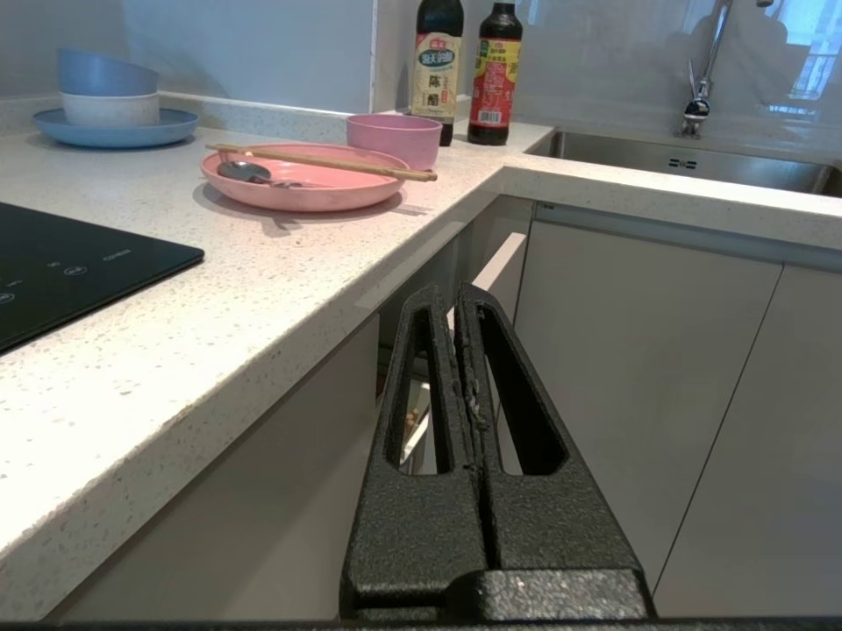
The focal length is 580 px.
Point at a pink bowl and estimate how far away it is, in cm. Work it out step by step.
Position in the image: (396, 134)
Edge pixels: (347, 134), (438, 146)
Size in pixels = sqrt((438 - 347)**2 + (146 - 134)**2) = 92 px
Physical size ~ 10.3 cm
Distance = focal length * physical size / size in pixels = 580 * 10.3 / 92 = 64.9 cm
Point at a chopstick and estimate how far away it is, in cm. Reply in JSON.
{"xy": [290, 156], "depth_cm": 54.8}
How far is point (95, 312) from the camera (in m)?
0.305
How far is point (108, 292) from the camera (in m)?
0.315
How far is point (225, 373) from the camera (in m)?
0.265
